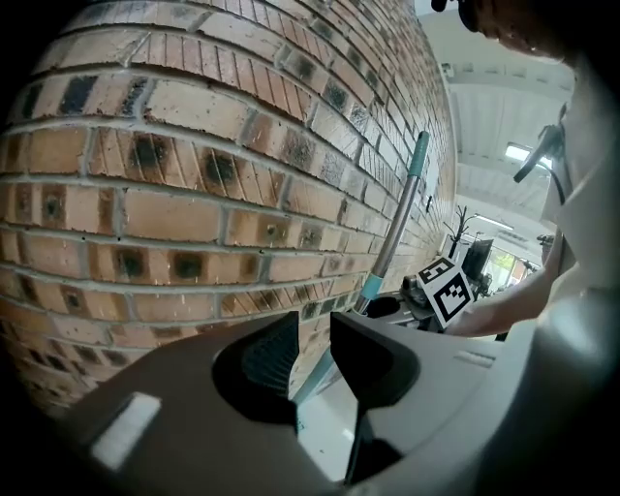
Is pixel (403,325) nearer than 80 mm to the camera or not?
No
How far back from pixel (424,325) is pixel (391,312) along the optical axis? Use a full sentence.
Along the viewing axis, pixel (391,312) lies beyond pixel (424,325) by 67 mm.
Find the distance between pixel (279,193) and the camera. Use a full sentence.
In this image, the depth of pixel (279,193) is roughly 191 mm.
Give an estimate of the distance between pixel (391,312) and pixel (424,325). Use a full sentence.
In the real scene, pixel (391,312) and pixel (424,325) are separated by 70 mm, point to point.
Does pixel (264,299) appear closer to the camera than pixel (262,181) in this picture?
No
